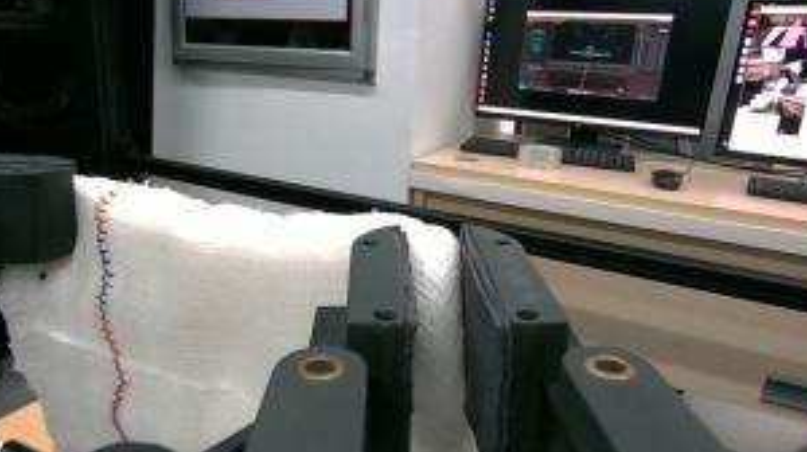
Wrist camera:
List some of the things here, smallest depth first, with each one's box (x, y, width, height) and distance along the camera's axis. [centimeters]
1. black computer mouse: [651, 170, 32, 21], 126.4 cm
2. black keyboard: [460, 137, 175, 35], 155.1 cm

